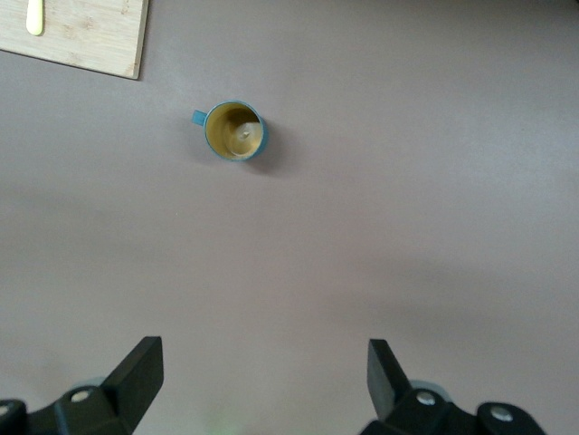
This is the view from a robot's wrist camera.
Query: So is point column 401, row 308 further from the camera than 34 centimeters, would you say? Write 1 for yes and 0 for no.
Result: 1
